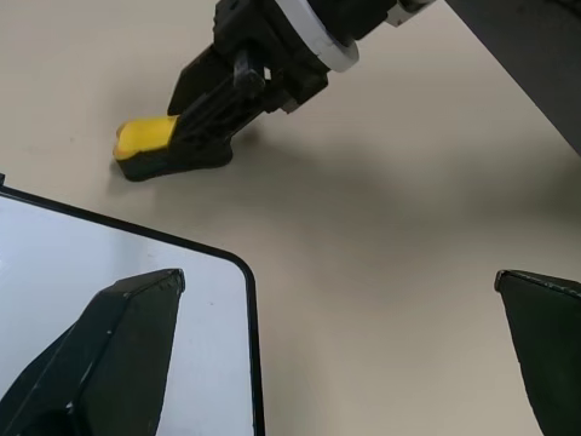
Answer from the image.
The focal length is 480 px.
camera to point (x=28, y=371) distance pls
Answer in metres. Depth: 0.064 m.
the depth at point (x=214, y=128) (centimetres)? About 25.4 cm from the camera.
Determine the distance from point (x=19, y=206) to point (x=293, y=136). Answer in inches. My estimate is 7.2 in.
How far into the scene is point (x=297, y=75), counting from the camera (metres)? Point (x=297, y=75) sits about 0.235 m away.
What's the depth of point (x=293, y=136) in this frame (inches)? About 12.2 in from the camera.
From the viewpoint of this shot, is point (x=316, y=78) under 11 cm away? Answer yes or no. No
